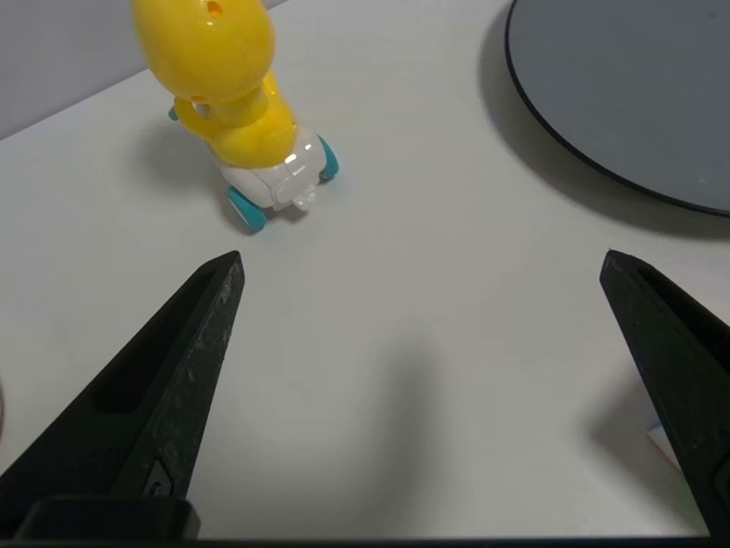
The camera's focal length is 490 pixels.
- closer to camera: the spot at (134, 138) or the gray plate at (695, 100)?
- the gray plate at (695, 100)
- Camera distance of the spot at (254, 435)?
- 22.0 centimeters
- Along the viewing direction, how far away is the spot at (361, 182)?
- 27.3 centimeters
